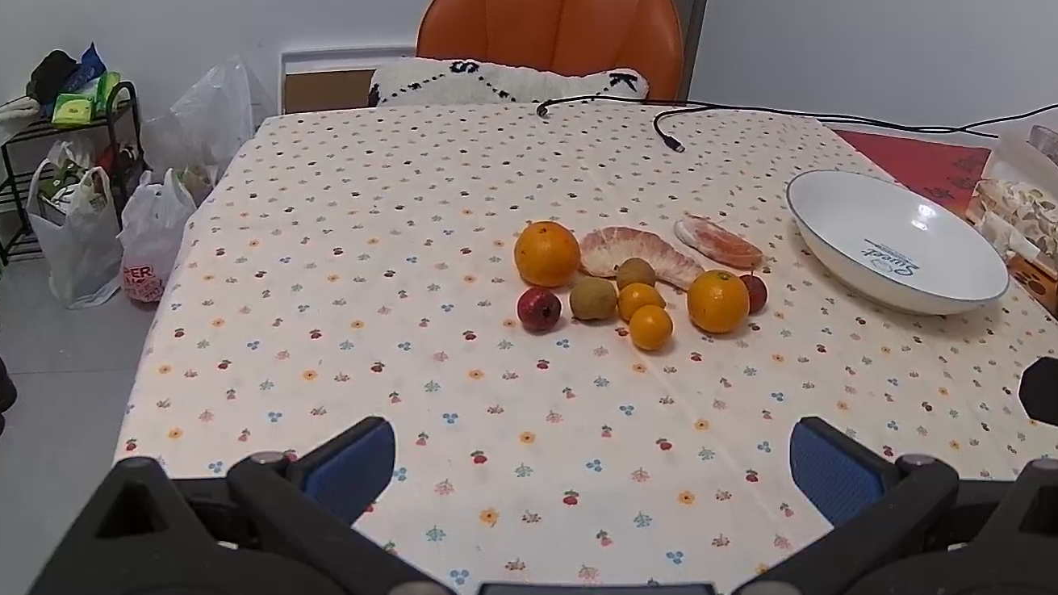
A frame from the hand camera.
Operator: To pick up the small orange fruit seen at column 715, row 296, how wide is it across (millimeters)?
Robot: 38
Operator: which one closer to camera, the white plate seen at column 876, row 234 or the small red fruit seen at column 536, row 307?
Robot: small red fruit
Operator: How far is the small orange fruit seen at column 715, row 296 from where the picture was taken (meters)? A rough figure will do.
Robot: 0.35
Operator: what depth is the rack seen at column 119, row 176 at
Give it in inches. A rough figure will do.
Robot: 52
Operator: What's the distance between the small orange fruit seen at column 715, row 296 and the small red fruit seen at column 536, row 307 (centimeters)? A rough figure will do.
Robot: 11
